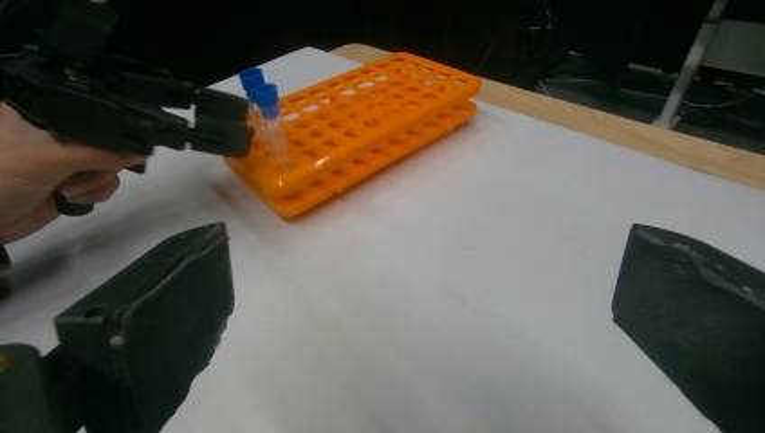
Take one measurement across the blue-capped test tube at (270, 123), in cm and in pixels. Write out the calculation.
True size ~ 6.2 cm
Edges: (262, 86), (280, 169)
Size in pixels = sqrt((280 - 262)**2 + (169 - 86)**2) = 85 px
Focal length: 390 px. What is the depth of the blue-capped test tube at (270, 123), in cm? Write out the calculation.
Distance = focal length * true size / size in pixels = 390 * 6.2 / 85 = 28.4 cm
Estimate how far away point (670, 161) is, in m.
0.379
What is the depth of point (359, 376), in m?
0.223
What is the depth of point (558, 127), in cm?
40.3
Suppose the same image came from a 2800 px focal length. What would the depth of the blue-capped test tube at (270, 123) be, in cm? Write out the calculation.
Distance = focal length * true size / size in pixels = 2800 * 6.2 / 85 = 204.2 cm
